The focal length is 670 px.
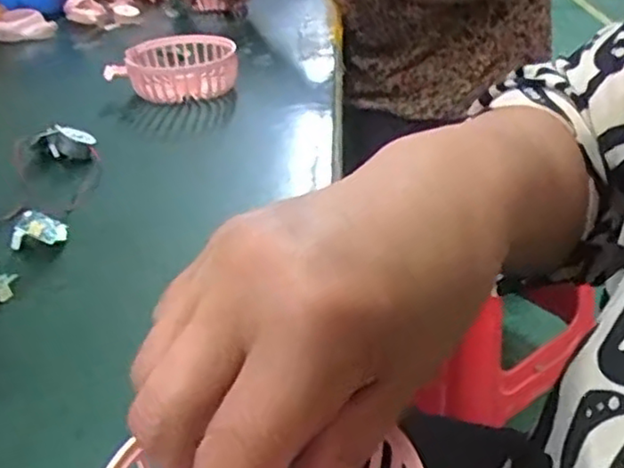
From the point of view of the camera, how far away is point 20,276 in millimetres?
327

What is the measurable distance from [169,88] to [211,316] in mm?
409

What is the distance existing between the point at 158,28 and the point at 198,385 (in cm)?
65.4

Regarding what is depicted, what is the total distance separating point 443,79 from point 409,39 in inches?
2.43

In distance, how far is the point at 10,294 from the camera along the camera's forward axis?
319mm

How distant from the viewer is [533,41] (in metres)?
0.814

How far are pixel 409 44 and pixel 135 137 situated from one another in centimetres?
41.9

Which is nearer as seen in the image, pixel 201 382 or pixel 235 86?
pixel 201 382

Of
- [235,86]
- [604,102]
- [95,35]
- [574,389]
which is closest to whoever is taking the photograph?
[574,389]

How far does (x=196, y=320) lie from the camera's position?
0.177m

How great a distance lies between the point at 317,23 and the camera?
0.744 m

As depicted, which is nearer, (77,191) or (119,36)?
(77,191)

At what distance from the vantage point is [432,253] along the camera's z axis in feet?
0.605

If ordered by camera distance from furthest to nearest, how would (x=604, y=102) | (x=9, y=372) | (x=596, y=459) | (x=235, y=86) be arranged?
(x=235, y=86) → (x=604, y=102) → (x=9, y=372) → (x=596, y=459)

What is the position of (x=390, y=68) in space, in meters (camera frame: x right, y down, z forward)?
(0.094, -0.199, 0.808)

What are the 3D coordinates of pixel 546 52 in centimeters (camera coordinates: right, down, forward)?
(29.1, -22.6, 83.1)

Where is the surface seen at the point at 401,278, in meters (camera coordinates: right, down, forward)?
(0.023, 0.011, 0.173)

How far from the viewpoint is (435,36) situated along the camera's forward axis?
0.780 m

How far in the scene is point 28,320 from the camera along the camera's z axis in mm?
307

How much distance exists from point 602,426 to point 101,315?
22.3cm

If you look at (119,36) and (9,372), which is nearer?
(9,372)

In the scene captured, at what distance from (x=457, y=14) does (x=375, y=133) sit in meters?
0.164

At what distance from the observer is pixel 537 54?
82.4 cm
